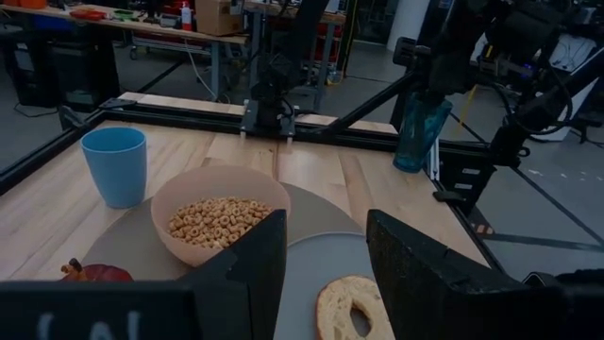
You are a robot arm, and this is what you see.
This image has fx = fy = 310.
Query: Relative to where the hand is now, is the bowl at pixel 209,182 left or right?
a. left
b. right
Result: a. left
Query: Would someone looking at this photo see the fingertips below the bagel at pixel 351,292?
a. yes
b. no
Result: b. no
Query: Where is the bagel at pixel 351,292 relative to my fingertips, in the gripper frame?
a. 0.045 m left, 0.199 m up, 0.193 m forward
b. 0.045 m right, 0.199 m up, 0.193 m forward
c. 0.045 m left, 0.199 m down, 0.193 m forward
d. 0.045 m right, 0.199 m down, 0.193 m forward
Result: d. 0.045 m right, 0.199 m down, 0.193 m forward
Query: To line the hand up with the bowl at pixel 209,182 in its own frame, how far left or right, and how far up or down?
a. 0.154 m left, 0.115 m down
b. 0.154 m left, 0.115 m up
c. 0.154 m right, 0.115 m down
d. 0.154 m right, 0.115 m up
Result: a. 0.154 m left, 0.115 m down
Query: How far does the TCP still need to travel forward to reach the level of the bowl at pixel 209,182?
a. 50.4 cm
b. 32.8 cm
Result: b. 32.8 cm
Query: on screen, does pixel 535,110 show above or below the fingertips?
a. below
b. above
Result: b. above
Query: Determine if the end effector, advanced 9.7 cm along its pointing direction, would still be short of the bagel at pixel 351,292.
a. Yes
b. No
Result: a. Yes
